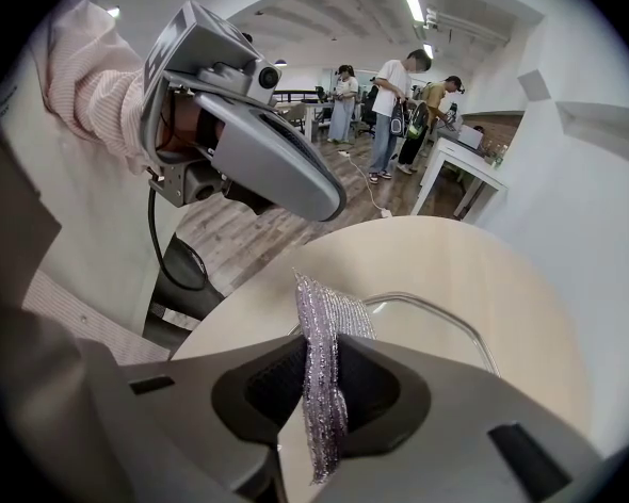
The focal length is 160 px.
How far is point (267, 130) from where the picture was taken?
75 mm

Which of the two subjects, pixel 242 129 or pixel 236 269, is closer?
pixel 242 129

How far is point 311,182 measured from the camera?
0.083 metres

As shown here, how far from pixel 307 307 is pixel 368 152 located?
11.691 ft

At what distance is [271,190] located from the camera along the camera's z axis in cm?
8.9

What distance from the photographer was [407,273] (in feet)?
0.699

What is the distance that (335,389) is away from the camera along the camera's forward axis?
88mm

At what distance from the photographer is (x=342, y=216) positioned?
1.489m

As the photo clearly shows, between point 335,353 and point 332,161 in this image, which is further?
point 332,161

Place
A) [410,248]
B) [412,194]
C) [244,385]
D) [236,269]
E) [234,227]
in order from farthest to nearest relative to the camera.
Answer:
[412,194]
[234,227]
[236,269]
[410,248]
[244,385]

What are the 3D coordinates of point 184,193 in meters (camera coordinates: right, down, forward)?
(-0.108, -0.047, 0.110)

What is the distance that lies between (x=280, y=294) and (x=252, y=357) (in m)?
0.124

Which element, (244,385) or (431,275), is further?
(431,275)

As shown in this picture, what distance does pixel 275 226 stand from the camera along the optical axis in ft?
4.497

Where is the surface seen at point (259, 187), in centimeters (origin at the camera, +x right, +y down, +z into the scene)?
(-3.3, -3.8, 8.9)

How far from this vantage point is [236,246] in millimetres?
1220

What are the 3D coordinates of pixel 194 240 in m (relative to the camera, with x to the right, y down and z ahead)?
(-1.071, -0.098, 1.261)

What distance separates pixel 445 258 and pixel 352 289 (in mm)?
187

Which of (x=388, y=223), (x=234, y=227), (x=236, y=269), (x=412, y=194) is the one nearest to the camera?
(x=388, y=223)

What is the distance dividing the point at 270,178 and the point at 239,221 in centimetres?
150.6

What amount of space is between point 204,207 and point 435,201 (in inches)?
115.74

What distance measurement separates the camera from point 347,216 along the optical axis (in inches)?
58.69

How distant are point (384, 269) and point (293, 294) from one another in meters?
0.132
